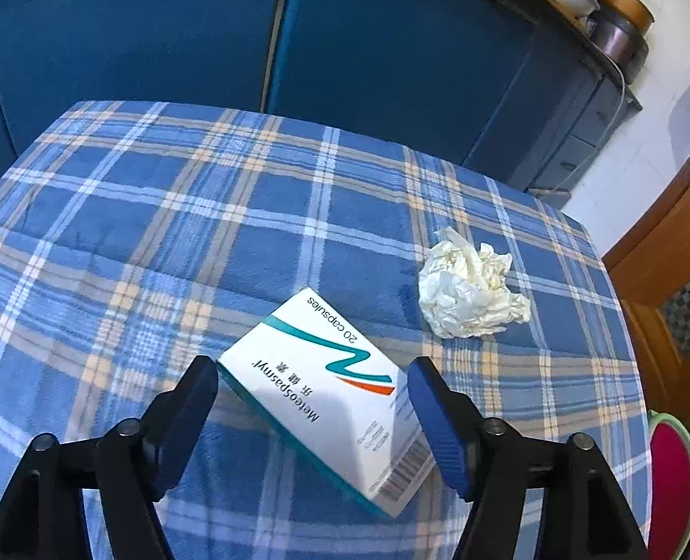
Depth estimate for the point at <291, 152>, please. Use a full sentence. As far as I can tell, the point at <291, 152> is 21.9 centimetres from the camera.
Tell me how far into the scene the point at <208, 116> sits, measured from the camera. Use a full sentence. The point at <208, 116> sits 22.2 centimetres from the camera.
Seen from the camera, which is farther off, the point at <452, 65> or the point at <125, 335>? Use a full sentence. In terms of distance to the camera, between the point at <452, 65> and the point at <125, 335> the larger belongs to the point at <452, 65>.
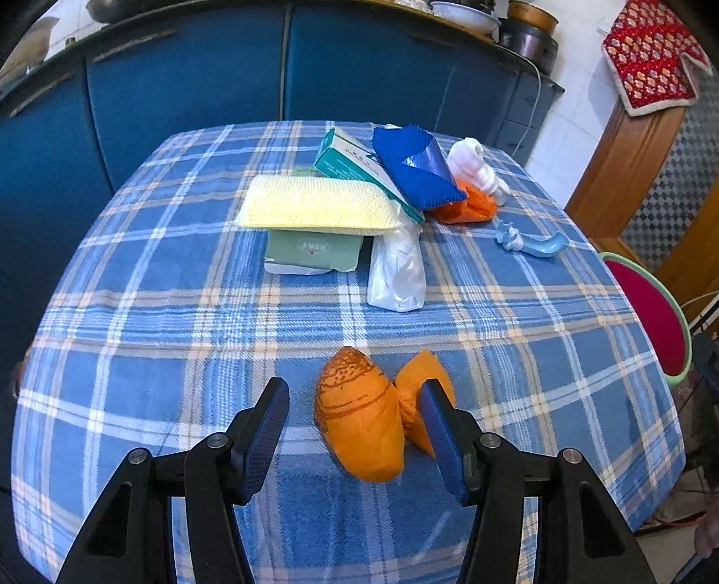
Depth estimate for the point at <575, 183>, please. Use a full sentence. As far as I can tell, the point at <575, 183> is 103.1 centimetres from the camera.
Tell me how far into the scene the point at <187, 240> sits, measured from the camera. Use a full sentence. The point at <187, 240> sits 18.8 centimetres from the camera.
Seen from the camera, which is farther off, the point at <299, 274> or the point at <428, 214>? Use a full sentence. In terms of distance to the camera, between the point at <299, 274> and the point at <428, 214> the larger belongs to the point at <428, 214>.
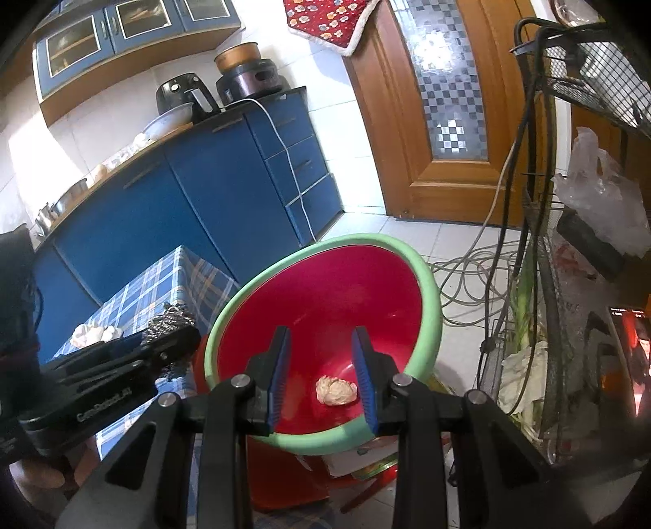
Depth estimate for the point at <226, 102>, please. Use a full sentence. As far as I can tell, the point at <226, 102> is 93.9 centimetres from the camera.
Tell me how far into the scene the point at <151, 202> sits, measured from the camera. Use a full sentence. The point at <151, 202> sits 65.0 centimetres from the camera.
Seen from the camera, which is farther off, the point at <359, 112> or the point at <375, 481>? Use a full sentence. In terms of distance to the camera, between the point at <359, 112> and the point at <375, 481> the larger belongs to the point at <359, 112>.
